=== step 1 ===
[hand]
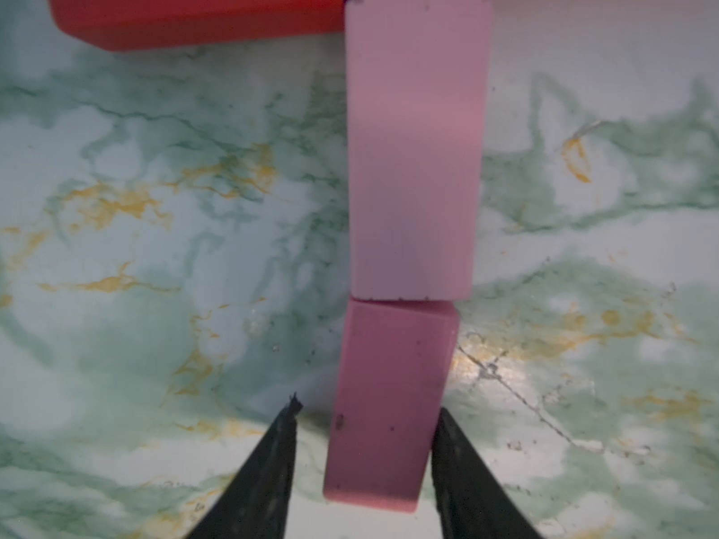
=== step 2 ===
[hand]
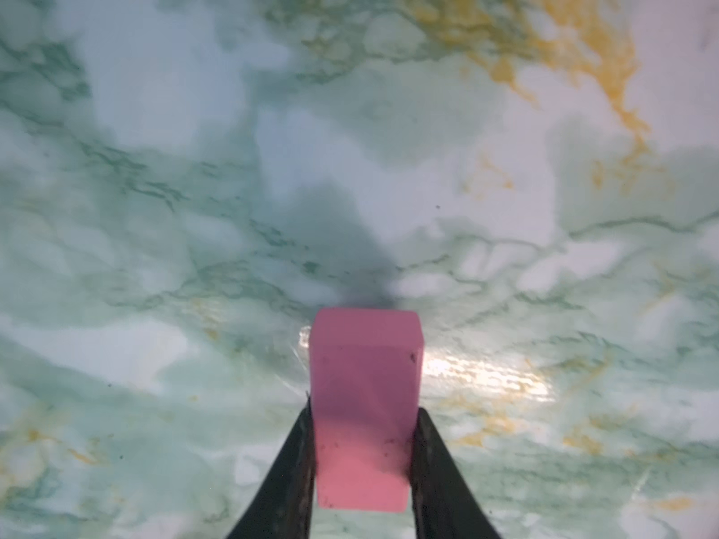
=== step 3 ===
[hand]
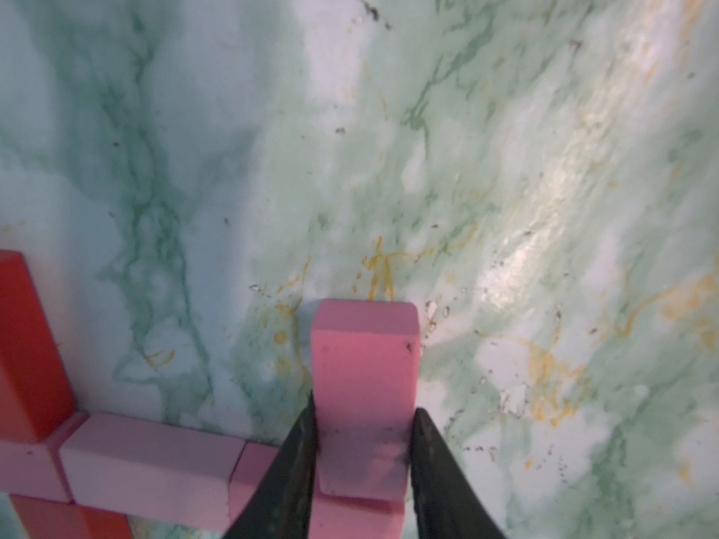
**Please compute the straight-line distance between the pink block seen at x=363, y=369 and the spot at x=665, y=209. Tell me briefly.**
Estimated: 8.4 cm.

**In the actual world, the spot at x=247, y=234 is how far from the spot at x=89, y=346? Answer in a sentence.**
My estimate is 7.4 cm.

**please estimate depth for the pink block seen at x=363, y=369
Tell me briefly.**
About 8.2 cm.

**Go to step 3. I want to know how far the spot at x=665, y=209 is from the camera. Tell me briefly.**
Approximately 7.4 cm.

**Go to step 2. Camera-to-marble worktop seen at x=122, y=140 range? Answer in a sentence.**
I'd estimate 7.6 cm.

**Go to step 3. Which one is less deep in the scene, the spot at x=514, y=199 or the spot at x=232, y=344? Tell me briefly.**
Going with the spot at x=514, y=199.

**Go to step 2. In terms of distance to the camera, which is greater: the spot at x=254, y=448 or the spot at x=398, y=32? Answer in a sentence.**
I think the spot at x=254, y=448.

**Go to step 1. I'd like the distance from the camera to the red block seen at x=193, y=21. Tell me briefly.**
Somewhere near 6.1 cm.

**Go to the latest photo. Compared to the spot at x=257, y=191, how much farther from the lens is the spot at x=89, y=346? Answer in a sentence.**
I'd say 2.5 cm.

